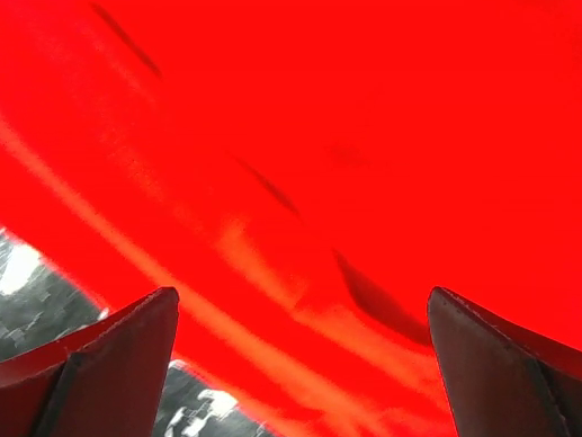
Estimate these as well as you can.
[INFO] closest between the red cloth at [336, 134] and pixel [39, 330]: The red cloth at [336, 134].
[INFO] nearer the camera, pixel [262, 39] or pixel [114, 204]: Pixel [262, 39].
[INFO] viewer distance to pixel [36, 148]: 18 cm.
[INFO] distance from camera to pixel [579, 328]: 17 cm.
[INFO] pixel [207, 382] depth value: 24 cm.
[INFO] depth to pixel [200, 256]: 19 cm.
